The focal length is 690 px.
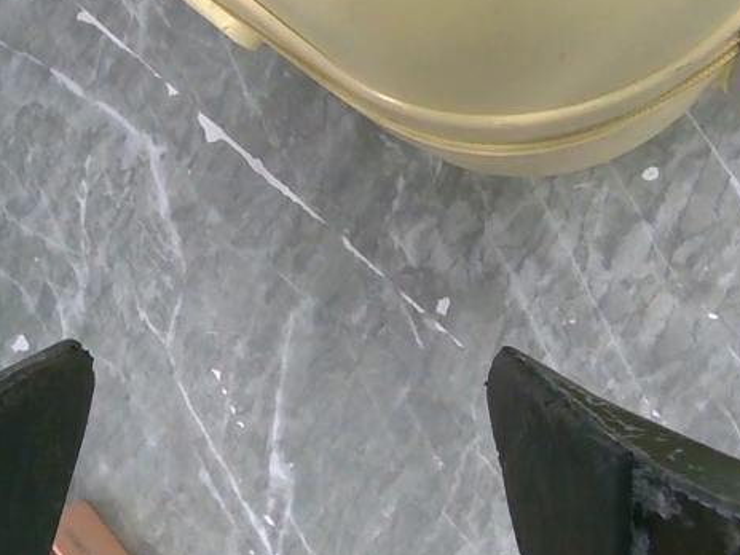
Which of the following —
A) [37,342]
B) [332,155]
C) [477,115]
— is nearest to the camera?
[477,115]

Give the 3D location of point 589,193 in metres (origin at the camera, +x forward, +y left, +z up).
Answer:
(0.331, -0.102, 0.039)

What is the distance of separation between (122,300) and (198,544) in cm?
14.3

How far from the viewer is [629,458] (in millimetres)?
88

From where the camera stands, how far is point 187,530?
37.0cm

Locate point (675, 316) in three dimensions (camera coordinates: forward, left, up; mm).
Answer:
(318, -135, -17)

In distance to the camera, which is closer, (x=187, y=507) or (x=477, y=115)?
(x=477, y=115)

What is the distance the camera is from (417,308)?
34.8cm

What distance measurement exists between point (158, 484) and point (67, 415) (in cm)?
26.7

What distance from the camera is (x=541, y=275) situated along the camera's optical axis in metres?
0.334

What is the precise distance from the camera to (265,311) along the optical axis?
368mm

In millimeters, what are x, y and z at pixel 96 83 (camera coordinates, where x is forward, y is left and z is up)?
(406, 167, 118)

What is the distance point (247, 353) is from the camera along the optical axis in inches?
14.51

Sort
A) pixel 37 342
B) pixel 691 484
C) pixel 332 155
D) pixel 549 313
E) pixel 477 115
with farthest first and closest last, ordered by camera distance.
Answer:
1. pixel 37 342
2. pixel 332 155
3. pixel 549 313
4. pixel 477 115
5. pixel 691 484

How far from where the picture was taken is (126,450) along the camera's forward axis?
0.383 metres

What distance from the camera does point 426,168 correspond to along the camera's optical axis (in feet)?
1.151

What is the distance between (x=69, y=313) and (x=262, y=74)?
7.16 inches

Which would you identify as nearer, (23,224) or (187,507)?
(187,507)

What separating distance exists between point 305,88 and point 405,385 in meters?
0.166

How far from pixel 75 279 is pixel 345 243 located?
0.169 meters

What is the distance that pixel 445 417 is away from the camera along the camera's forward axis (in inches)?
13.40

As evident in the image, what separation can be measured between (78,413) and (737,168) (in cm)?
29.4

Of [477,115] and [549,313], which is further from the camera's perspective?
[549,313]
